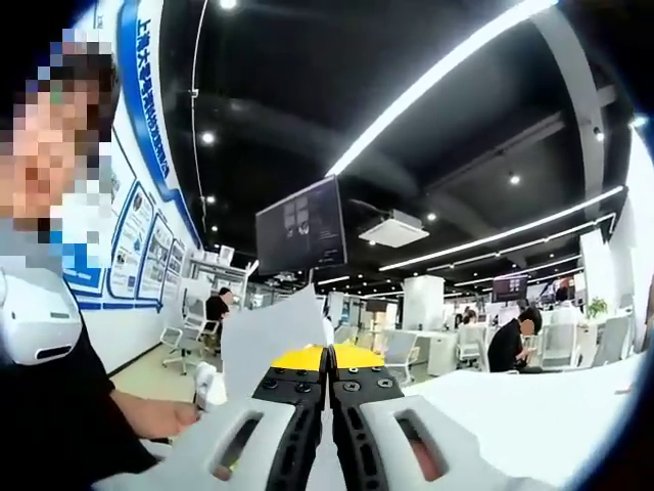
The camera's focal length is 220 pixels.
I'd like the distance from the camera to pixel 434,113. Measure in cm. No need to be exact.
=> 170cm.
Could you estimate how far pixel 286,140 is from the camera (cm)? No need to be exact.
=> 232cm.
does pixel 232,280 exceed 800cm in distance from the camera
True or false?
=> False.
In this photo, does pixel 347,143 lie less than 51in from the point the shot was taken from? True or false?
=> False.
